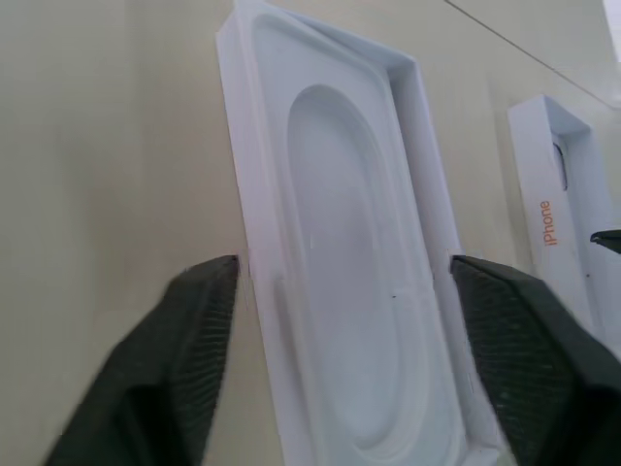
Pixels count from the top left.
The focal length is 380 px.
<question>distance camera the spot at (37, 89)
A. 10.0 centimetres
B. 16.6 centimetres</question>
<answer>A</answer>
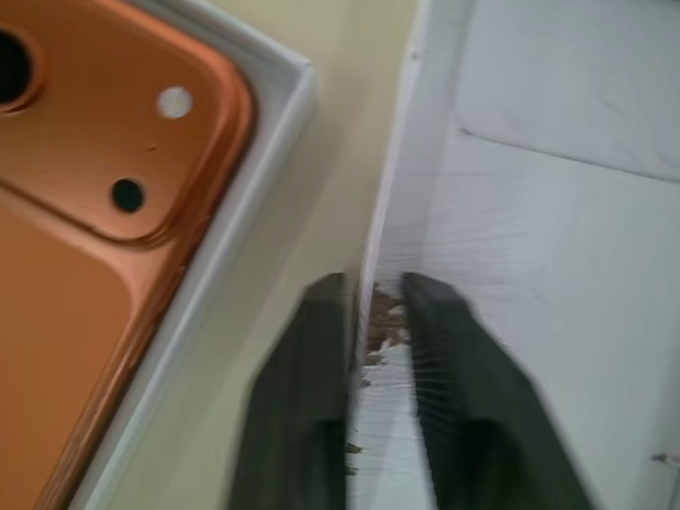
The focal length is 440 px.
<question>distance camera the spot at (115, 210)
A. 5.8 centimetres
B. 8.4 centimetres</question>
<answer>B</answer>
